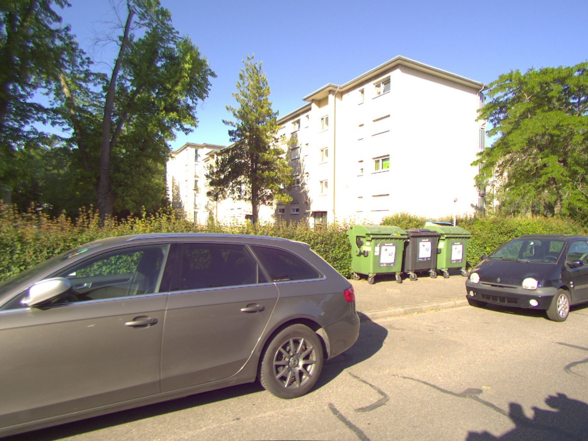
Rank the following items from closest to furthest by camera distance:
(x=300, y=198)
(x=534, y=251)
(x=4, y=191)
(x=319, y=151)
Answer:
(x=534, y=251) → (x=4, y=191) → (x=319, y=151) → (x=300, y=198)

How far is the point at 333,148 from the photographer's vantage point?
1167 inches

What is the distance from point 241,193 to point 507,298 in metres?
27.8

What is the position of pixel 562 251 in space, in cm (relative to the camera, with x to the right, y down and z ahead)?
(489, 55, 661)

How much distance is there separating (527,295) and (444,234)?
418 cm

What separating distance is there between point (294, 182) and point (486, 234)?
24559mm

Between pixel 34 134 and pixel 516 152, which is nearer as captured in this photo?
pixel 34 134

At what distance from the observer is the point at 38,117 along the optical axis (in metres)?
16.0

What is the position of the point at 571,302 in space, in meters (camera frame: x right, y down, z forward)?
(5.75, 1.63, 7.53)

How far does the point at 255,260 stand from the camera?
3298 mm

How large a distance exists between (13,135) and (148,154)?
20.3 ft

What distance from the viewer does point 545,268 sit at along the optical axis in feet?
20.5

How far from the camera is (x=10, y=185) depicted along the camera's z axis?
1350 cm

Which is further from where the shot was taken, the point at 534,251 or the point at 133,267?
the point at 534,251

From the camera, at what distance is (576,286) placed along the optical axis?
21.4 feet

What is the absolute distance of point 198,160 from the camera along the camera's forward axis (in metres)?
63.7

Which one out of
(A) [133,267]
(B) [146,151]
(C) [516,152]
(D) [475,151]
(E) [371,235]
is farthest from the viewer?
(D) [475,151]

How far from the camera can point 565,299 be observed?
6345mm

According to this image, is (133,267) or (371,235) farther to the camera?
(371,235)

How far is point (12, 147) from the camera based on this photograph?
14.5 m

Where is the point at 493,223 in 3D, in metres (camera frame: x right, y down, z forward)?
(7.15, 0.12, 13.06)

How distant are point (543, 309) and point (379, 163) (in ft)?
68.7

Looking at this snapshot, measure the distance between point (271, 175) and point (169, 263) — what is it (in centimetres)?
2655
